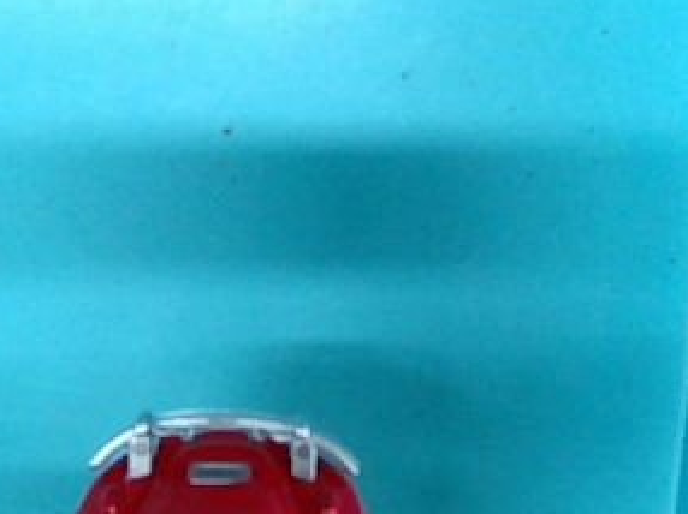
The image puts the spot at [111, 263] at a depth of 8.3 inches.
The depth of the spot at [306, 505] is 5.5 inches.
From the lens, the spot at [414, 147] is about 8.4 inches away.
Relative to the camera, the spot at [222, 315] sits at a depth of 8.5 inches.
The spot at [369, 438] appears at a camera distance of 8.9 inches.
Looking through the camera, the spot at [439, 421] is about 9.0 inches away.
